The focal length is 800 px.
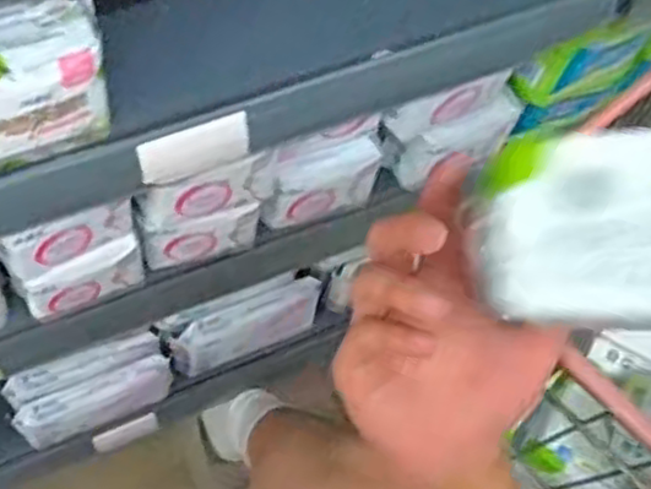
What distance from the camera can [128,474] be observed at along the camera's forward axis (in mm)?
1044

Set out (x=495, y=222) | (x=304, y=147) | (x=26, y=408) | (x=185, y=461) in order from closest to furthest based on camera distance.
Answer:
(x=495, y=222), (x=304, y=147), (x=26, y=408), (x=185, y=461)

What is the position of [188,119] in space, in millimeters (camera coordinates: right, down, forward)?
(-98, -87, 555)

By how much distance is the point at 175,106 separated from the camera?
1.833 feet

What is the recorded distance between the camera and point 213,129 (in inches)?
22.05

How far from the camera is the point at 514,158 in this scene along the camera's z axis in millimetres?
370

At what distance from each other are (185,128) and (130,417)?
50.3 cm

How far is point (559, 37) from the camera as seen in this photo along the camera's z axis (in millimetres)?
681

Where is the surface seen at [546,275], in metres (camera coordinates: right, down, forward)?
(0.090, 0.013, 0.351)

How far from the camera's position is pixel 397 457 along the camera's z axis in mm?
420

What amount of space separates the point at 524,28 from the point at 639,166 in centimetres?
33.8

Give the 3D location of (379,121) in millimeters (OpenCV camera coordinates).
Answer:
(46, -112, 758)

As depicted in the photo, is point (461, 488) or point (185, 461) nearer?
point (461, 488)

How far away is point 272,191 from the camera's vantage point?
2.374 feet

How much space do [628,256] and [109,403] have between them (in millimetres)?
668

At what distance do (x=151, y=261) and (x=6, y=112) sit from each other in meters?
0.28

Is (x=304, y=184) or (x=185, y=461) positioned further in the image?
(x=185, y=461)

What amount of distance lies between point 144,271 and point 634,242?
0.49 meters

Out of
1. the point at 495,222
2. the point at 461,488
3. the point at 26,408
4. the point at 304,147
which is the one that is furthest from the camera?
the point at 26,408

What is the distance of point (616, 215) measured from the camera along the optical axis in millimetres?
343

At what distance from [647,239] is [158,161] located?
1.074ft

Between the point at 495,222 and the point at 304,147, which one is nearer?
the point at 495,222

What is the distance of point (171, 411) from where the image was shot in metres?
0.98
